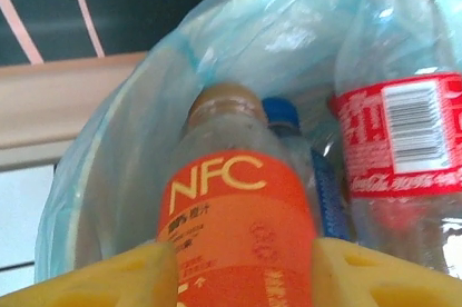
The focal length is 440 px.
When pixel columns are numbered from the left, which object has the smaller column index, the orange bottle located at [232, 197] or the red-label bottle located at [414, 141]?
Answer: The orange bottle
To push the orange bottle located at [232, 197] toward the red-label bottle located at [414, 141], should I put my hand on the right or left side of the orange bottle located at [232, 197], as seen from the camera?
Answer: Left
